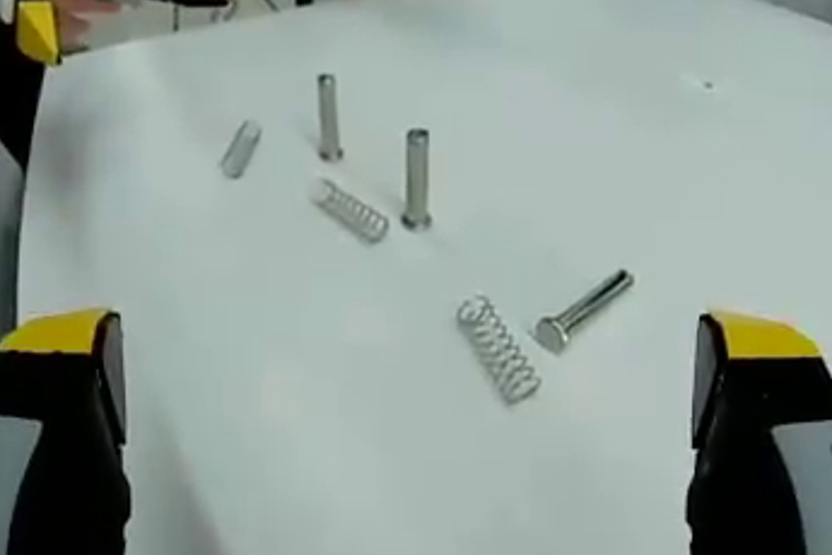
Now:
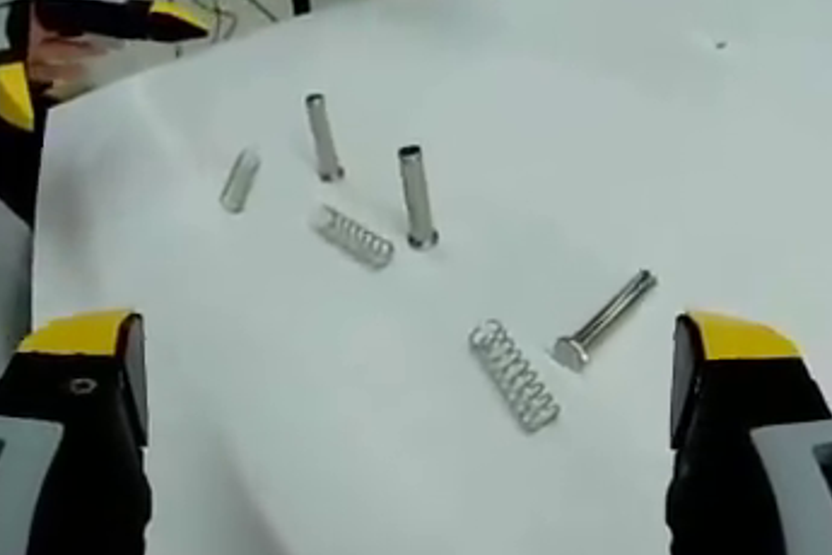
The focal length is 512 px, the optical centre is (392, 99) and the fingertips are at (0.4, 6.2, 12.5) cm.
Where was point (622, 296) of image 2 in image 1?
[602, 289]
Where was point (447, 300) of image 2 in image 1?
[437, 278]
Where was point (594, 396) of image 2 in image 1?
[572, 376]
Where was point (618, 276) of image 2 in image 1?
[598, 271]
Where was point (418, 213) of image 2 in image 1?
[416, 195]
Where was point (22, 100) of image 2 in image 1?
[48, 35]
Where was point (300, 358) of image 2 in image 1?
[291, 317]
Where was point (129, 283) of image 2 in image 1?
[120, 238]
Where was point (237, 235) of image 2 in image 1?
[234, 200]
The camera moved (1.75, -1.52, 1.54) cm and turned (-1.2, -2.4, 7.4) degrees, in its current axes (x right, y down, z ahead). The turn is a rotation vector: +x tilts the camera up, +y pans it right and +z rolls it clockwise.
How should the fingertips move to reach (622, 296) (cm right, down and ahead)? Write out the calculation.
Same point in image 1: (602, 289)
Lens distortion: too large to triangulate
Depth ≈ 20.3 cm
Right of the camera ≈ 10.4 cm
Down from the camera ≈ 8.9 cm
From the fingertips = (right, down, depth) − fingertips = (10.4, 8.9, 20.3) − (0.4, 6.2, 12.5) = (10.0, 2.7, 7.8) cm
Is that point where the fingertips would close? no
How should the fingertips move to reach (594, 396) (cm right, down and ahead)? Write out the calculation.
Same point in image 1: (572, 376)
Lens distortion: too large to triangulate
Depth ≈ 16.3 cm
Right of the camera ≈ 7.8 cm
Down from the camera ≈ 11.6 cm
From the fingertips = (right, down, depth) − fingertips = (7.8, 11.6, 16.3) − (0.4, 6.2, 12.5) = (7.4, 5.4, 3.8) cm
Is that point where the fingertips would close? no
